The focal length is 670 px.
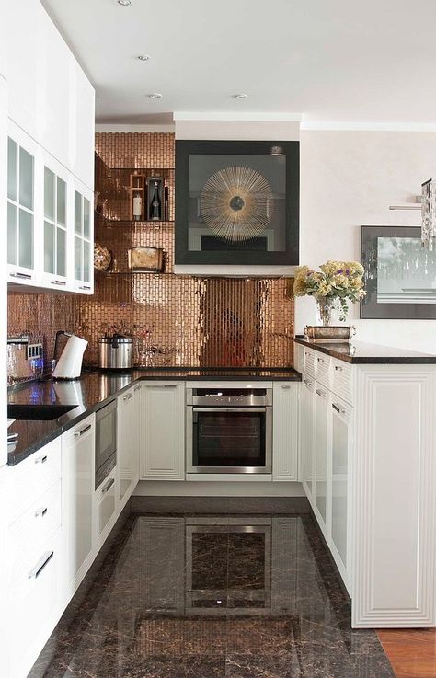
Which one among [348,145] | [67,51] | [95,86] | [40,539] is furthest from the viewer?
[348,145]

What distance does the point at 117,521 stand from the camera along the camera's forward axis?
13.5 ft

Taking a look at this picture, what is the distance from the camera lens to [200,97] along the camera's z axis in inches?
175

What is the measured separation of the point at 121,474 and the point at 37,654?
5.33 feet

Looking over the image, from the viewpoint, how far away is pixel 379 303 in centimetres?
513

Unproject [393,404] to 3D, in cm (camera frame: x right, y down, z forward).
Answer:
(72, 27, 274)

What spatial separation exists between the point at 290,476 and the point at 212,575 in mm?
1435

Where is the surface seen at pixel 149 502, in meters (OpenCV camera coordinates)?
(-0.48, 1.14, 4.65)

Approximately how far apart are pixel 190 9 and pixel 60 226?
1.21m

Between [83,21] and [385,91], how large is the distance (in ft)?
6.63

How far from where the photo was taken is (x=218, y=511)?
4.47m

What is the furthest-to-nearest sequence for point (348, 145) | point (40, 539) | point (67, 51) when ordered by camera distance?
point (348, 145), point (67, 51), point (40, 539)

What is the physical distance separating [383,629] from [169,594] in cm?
98

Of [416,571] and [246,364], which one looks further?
[246,364]

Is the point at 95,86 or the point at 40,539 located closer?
the point at 40,539

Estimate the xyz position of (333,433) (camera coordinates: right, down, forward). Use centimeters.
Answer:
(58, 47, 332)

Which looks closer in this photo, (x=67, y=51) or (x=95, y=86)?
(x=67, y=51)

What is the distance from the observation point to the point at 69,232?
3.47 m

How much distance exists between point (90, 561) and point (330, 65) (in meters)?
3.01

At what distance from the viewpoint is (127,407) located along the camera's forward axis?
418cm

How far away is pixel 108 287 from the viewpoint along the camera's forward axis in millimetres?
5266

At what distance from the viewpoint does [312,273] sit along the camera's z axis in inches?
176

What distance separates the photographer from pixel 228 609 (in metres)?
2.98
